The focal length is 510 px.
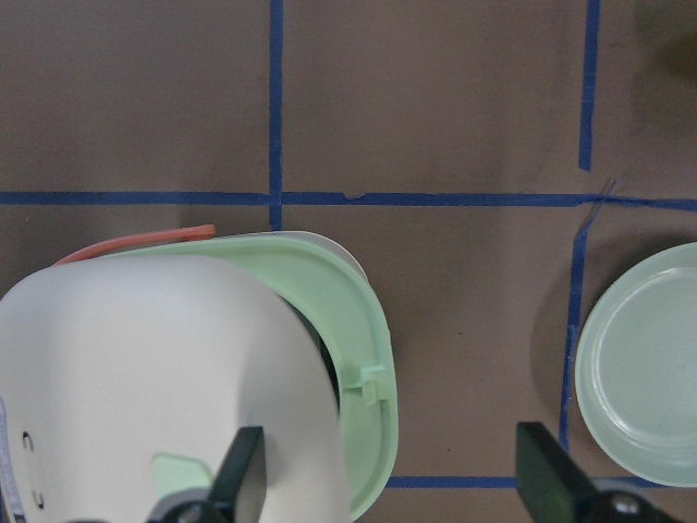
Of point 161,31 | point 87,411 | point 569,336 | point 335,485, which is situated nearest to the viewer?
point 335,485

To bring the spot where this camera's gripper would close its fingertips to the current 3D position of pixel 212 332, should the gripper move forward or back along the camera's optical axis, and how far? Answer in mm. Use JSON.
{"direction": "forward", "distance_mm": 19}

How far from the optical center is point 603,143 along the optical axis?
399 millimetres

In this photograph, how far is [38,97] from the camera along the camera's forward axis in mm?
392

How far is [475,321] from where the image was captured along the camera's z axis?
0.414 meters

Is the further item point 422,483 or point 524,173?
point 422,483

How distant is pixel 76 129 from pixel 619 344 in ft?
1.518

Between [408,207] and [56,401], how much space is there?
277 millimetres

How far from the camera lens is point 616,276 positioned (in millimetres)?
410

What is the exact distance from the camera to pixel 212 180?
401 millimetres

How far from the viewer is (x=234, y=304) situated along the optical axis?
0.610 ft

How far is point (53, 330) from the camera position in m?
0.203

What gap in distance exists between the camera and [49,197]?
401 mm

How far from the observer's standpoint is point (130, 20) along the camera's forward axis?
386 mm

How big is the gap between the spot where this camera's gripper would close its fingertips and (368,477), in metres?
0.119

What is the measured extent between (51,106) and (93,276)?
0.260m

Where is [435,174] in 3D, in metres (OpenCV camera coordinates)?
(0.067, -0.069, 0.401)

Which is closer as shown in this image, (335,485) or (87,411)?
(335,485)

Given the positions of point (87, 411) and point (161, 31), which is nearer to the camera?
point (87, 411)

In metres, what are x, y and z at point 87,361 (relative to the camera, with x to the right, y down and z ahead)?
(-0.102, 0.039, 0.197)

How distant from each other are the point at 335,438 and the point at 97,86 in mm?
345

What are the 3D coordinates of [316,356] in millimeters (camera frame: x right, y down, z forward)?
(-13, 37, 195)

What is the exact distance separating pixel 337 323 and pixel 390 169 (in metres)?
0.185

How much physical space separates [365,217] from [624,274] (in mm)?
206

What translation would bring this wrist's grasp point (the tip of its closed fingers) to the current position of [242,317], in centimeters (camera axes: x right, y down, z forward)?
(-5.1, -3.7, 2.3)

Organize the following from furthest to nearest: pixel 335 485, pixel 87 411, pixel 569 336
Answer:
pixel 569 336
pixel 87 411
pixel 335 485

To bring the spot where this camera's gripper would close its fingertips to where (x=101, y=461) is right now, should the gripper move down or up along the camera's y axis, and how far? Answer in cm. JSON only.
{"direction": "down", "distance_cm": 2.2}
